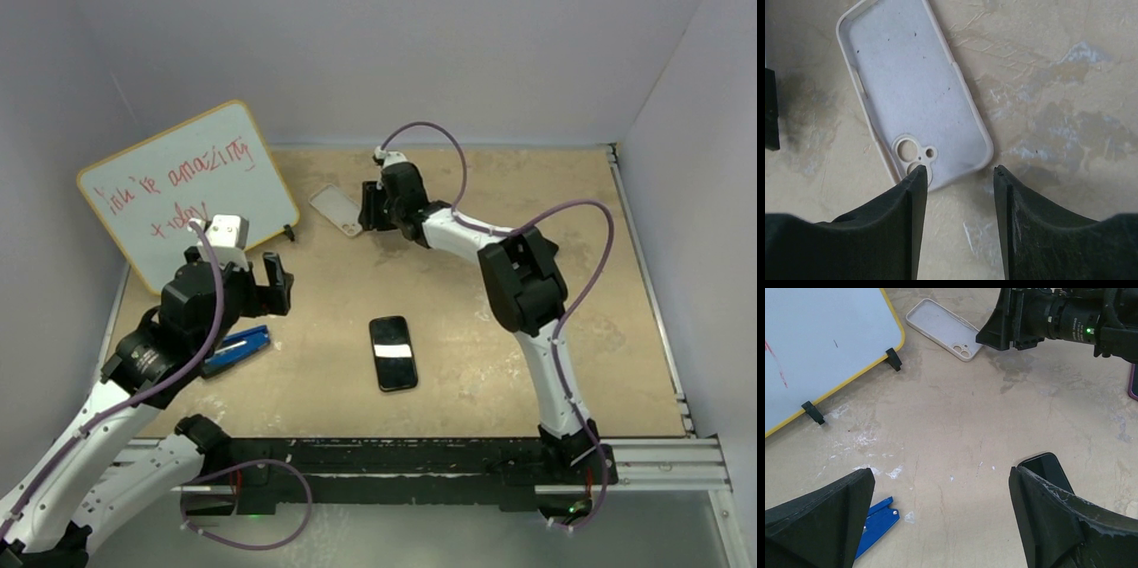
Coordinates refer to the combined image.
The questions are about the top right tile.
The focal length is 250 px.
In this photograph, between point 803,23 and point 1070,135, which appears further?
point 803,23

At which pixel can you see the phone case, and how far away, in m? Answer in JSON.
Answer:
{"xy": [912, 87], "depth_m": 0.189}

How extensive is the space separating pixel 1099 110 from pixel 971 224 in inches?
4.30

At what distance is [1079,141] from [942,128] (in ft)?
0.294

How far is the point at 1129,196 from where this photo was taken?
141mm

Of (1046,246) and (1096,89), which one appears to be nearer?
(1046,246)

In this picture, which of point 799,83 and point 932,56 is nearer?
point 932,56

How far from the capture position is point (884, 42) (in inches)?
7.79

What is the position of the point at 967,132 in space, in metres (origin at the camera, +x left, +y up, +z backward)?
(-0.011, 0.005, -0.174)

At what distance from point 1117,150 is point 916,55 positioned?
14.8cm

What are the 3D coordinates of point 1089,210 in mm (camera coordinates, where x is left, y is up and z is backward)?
(-84, -43, -148)

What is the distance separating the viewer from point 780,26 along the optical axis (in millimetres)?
235

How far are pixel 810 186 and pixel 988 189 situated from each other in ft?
0.505

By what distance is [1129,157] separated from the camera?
142mm

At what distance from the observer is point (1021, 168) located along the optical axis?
16.2cm

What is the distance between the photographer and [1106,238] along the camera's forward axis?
37 millimetres

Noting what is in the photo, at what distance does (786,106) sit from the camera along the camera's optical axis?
0.758 ft

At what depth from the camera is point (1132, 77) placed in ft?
0.467
